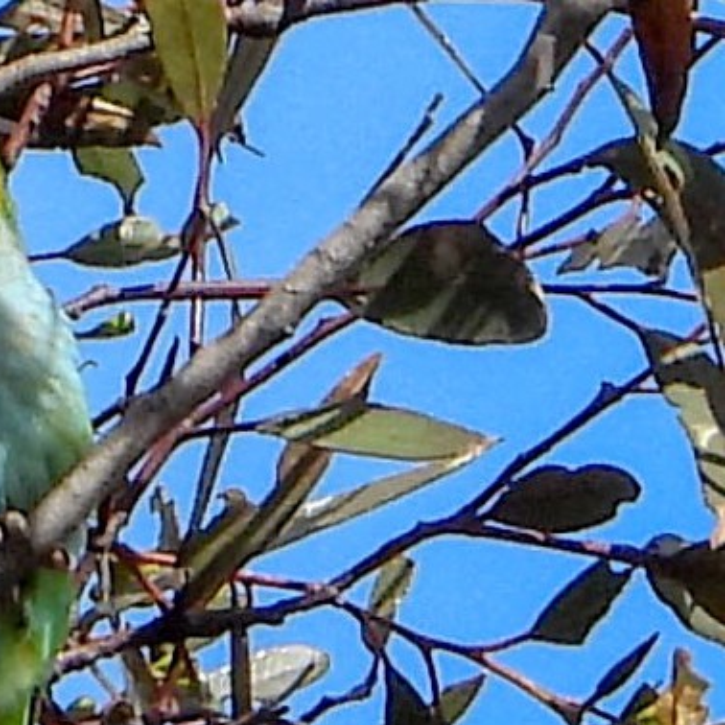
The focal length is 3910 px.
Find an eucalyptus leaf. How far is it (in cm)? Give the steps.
Location: (376, 432)
Endpoints: (257, 424), (490, 442)
Apparent size = √((490 − 257)² + (442 − 424)²) = 234 px
Physical size ≈ 4.7 cm
Distance = focal length × physical size ÷ apparent size = 3910 × 4.7 ÷ 234 = 78.5 cm
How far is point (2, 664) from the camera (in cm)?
83.3
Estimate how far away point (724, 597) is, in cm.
74.9
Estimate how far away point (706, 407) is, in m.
0.757
